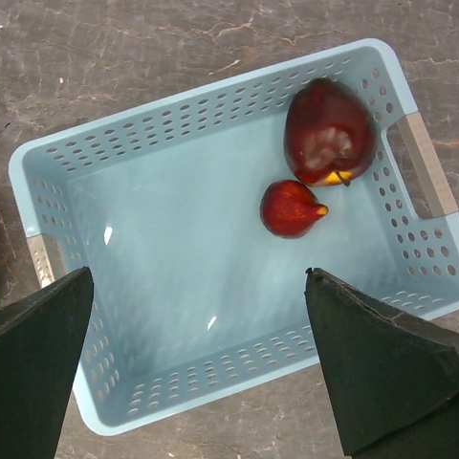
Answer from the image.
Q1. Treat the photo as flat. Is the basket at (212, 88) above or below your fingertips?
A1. Above.

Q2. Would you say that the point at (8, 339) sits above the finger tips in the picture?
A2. No.

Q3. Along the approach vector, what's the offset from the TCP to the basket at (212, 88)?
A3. 167 mm.

